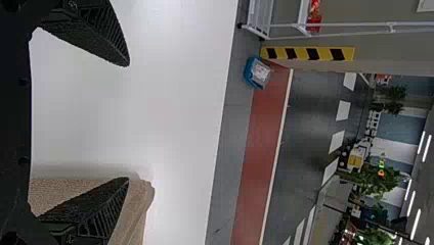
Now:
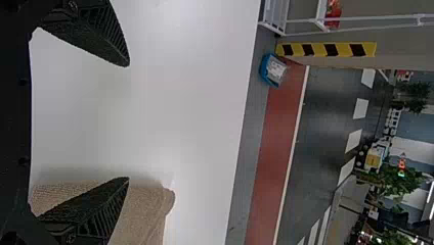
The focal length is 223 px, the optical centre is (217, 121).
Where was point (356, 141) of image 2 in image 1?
[339, 142]
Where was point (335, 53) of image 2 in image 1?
[316, 57]
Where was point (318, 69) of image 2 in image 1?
[302, 72]
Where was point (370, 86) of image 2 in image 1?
[351, 89]
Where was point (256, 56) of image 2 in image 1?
[241, 59]
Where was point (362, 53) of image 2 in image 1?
[342, 58]
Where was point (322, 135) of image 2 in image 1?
[307, 136]
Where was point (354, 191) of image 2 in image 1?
[338, 190]
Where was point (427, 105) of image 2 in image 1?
[404, 107]
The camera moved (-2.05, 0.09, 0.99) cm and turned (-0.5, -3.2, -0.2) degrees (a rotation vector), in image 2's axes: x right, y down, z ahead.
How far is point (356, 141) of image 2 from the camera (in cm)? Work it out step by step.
In image 1: (339, 142)
Lens distortion: small
Corrected for the turn = (339, 142) rotated by (0.5, 3.2, 0.2) degrees = (356, 141)
Shift in x = 356 - 356 = 0 px, too small to triangulate
Estimated depth: about 684.0 cm
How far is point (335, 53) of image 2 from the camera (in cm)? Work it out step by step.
In image 1: (316, 57)
Lens distortion: small
Corrected for the turn = (316, 57) rotated by (0.5, 3.2, 0.2) degrees = (332, 53)
Shift in x = 332 - 335 = -3 px, too small to triangulate
Estimated depth: about 179.2 cm
